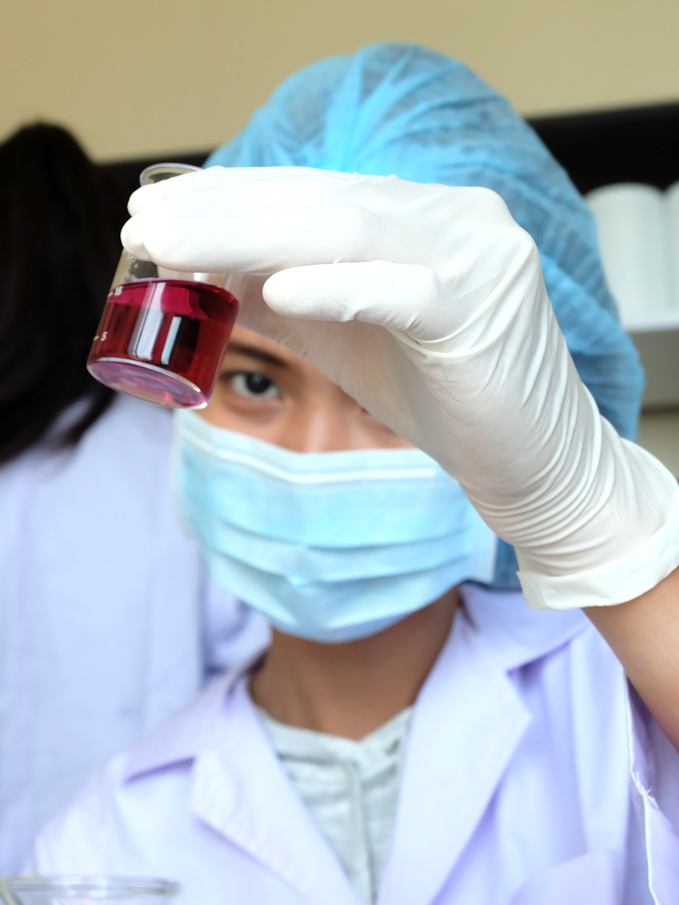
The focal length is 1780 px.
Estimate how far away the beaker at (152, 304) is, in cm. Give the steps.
Edge pixels: (198, 168), (132, 396)
Physical size ~ 6.4 cm
Apparent size = sqrt((198 - 132)**2 + (396 - 168)**2) = 237 px
Depth = focal length * physical size / apparent size = 1780 * 6.4 / 237 = 48.1 cm
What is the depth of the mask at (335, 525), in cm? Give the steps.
Edge pixels: (177, 502), (494, 555)
Physical size ~ 14.9 cm
Apparent size = sqrt((494 - 177)**2 + (555 - 502)**2) = 321 px
Depth = focal length * physical size / apparent size = 1780 * 14.9 / 321 = 82.6 cm
